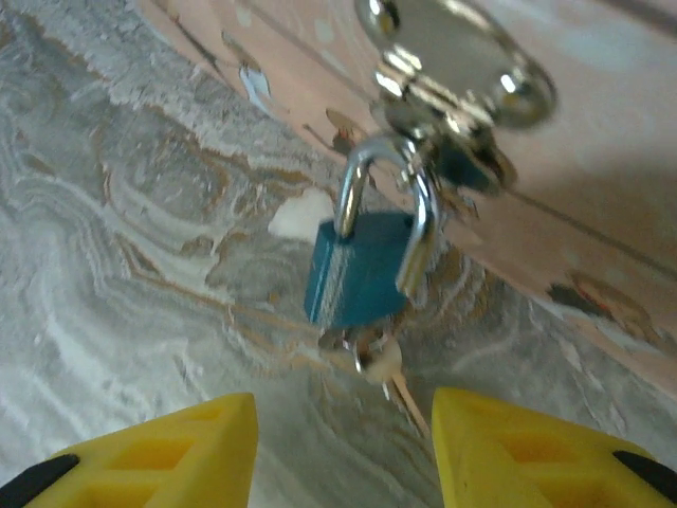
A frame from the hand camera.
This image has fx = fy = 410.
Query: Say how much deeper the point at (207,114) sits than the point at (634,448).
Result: 2.6 inches
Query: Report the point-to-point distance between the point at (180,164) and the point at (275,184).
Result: 1.3 inches
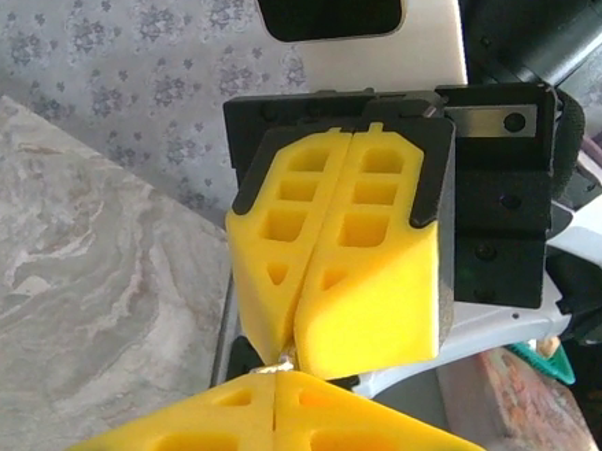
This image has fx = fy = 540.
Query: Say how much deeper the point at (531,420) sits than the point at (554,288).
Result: 14.7 inches
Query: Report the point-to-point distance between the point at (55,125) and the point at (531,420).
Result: 31.0 inches
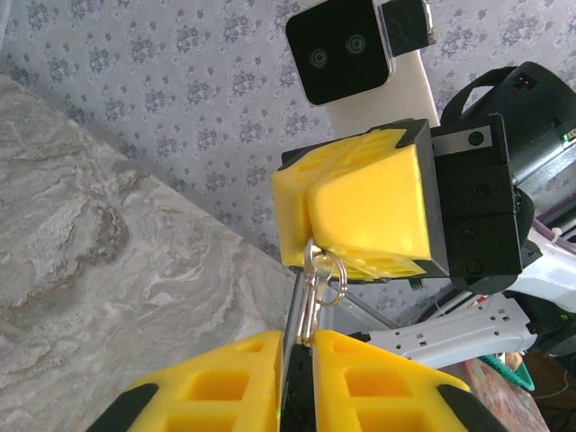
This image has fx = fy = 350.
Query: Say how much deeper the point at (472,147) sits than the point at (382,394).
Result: 2.3 inches
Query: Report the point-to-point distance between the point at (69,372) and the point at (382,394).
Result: 15.7 inches
